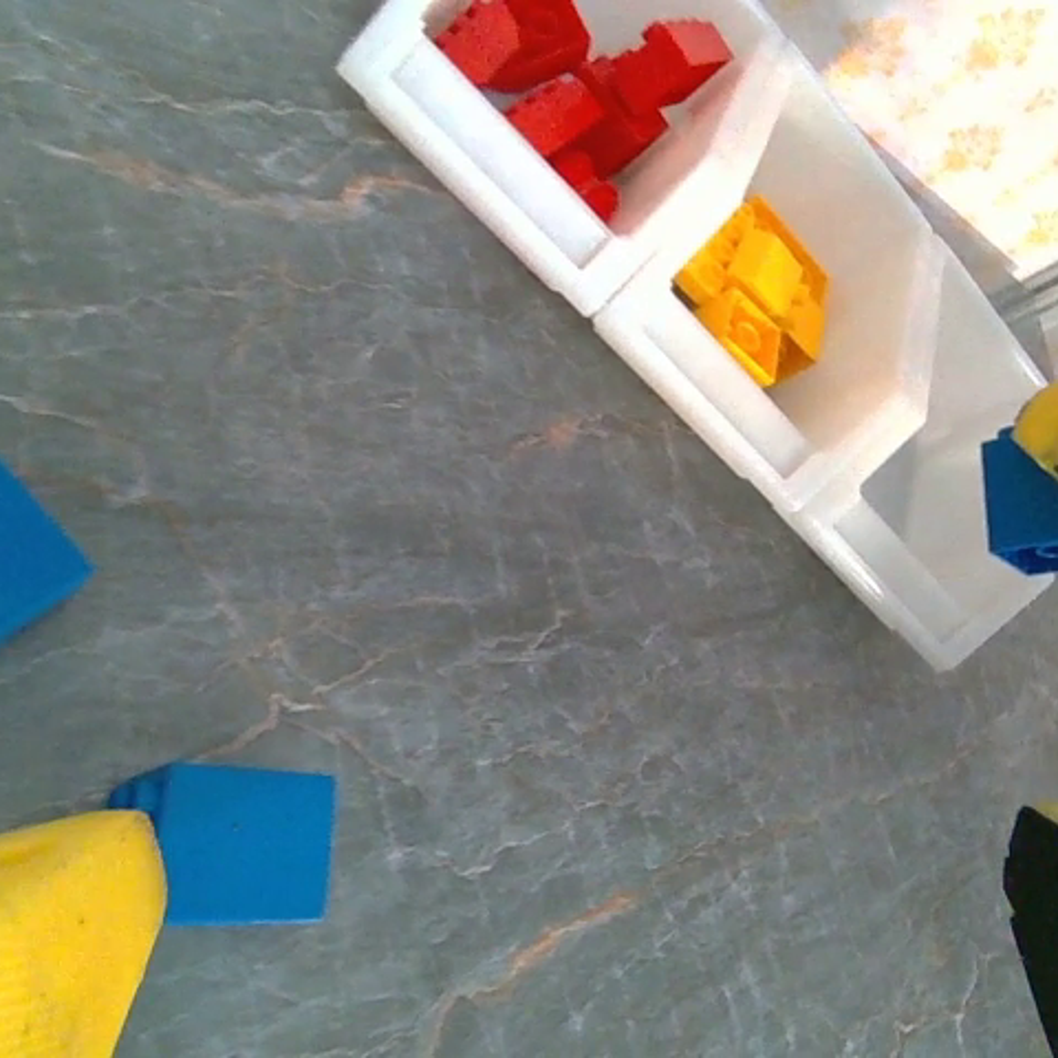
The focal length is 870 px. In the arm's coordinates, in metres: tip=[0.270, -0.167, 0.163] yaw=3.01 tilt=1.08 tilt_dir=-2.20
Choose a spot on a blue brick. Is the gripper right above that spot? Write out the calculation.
Blue brick: pixel (241, 832)
Spot straight below the gripper: (193, 889)
Error right in the image ≈ 0.008 m
Error up in the image ≈ 0.012 m
Image right, in the arm's axes = (cos(yaw), sin(yaw)) = (cos(3.01), sin(3.01)) = (-0.991, 0.131)
Image up, in the arm's axes = (-sin(yaw), cos(yaw)) = (-0.131, -0.991)
Move = error right × image right + error up × image up = 0.008 × (-0.991, 0.131) + 0.012 × (-0.131, -0.991) = (-0.009, -0.011) m
Target = tip + move = (0.270, -0.167) + (-0.009, -0.011) = (0.261, -0.178) m
Distance to move = √((-0.009)² + (-0.011)²) = 0.014 m
Lined up (within 0.02 m)? 0.014 < 0.02, so yes
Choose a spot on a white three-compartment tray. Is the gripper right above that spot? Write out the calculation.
White three-compartment tray: pixel (858, 446)
Spot straight below the gripper: (193, 889)
Error right in the image ≈ 0.227 m
Error up in the image ≈ 0.174 m
Image right, in the arm's axes = (cos(yaw), sin(yaw)) = (cos(3.01), sin(3.01)) = (-0.991, 0.131)
Image up, in the arm's axes = (-sin(yaw), cos(yaw)) = (-0.131, -0.991)
Move = error right × image right + error up × image up = 0.227 × (-0.991, 0.131) + 0.174 × (-0.131, -0.991) = (-0.248, -0.143) m
Target = tip + move = (0.270, -0.167) + (-0.248, -0.143) = (0.022, -0.310) m
Distance to move = √((-0.248)² + (-0.143)²) = 0.286 m
Lined up (within 0.02 m)? 0.286 ≥ 0.02, so no
